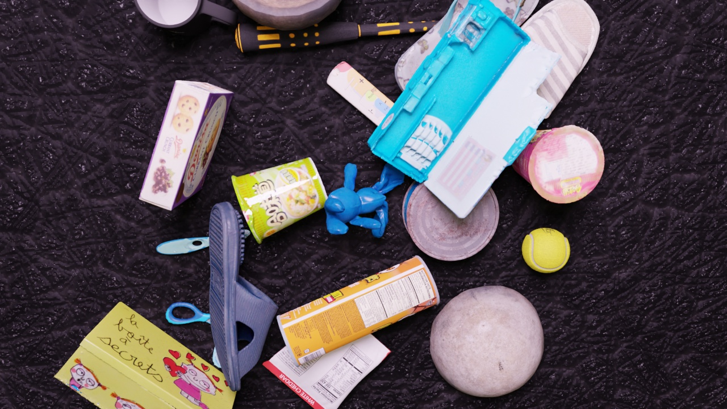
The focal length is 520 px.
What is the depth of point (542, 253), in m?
0.720
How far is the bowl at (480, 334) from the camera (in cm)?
77.4
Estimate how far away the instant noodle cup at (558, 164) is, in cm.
70.2
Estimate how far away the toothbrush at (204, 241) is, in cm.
74.2
